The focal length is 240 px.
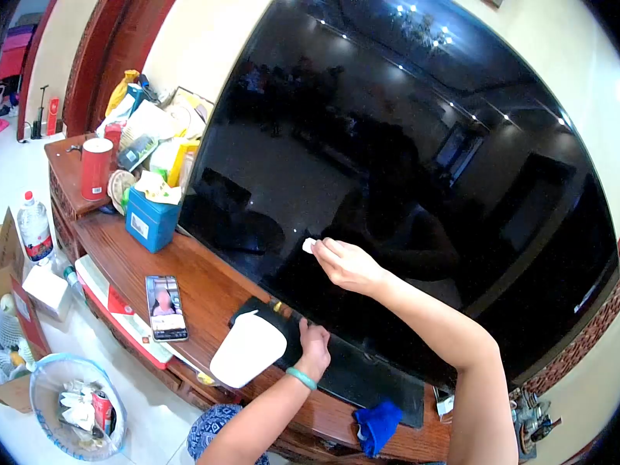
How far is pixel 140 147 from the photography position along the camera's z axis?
0.56 meters

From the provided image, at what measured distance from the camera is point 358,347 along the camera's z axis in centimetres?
55.8

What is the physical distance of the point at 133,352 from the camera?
18.79 inches

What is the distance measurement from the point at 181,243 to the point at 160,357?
31.2cm

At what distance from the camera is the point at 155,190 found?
44.4cm

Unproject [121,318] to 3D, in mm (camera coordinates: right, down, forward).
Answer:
(-433, 202, 397)

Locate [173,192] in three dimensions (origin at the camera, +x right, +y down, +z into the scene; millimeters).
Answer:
(-312, -93, 478)

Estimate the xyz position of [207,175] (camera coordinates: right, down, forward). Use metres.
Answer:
(-0.637, -0.356, 1.368)

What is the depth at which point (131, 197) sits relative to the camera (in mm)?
440

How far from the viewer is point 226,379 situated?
1.195 ft

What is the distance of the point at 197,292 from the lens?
49.8 centimetres

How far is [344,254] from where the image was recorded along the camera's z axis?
0.38 metres

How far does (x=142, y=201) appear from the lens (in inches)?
17.22
